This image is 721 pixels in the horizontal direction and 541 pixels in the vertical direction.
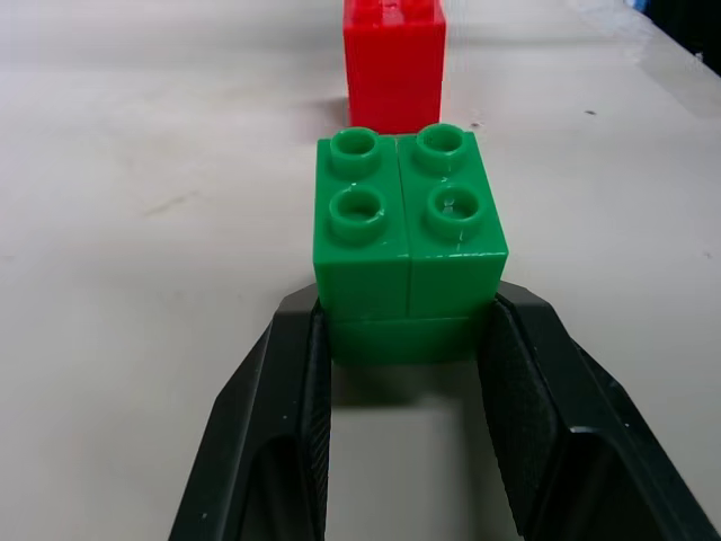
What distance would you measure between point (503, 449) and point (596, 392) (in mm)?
27

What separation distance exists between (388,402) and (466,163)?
5.0cm

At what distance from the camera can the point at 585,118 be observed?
0.158 metres

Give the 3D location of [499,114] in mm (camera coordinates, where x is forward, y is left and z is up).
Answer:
(161, -51, 58)

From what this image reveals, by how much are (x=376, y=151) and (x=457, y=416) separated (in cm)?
5.4

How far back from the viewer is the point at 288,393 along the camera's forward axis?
63 millimetres

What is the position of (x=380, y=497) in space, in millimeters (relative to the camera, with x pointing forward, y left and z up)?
(79, -4, -41)

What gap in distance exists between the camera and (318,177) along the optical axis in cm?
8.9

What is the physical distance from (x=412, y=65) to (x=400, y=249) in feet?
0.285

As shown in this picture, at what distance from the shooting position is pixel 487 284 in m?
0.079

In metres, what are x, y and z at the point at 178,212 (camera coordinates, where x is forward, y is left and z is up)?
(0.135, 0.056, 0.018)

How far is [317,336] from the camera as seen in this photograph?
0.076m

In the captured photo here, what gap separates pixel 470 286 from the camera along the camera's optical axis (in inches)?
3.11

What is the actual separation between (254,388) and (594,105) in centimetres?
16.4

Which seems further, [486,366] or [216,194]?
[216,194]

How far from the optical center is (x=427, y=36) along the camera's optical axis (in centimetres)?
13.1

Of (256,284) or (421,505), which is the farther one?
(256,284)

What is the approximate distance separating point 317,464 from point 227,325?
0.151 feet

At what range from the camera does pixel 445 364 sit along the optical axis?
0.296 ft

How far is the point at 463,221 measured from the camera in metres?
0.074

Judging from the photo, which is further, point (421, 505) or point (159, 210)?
point (159, 210)

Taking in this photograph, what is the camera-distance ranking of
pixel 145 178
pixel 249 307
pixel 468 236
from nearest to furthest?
pixel 468 236 → pixel 249 307 → pixel 145 178

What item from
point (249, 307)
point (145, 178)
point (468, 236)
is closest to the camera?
point (468, 236)
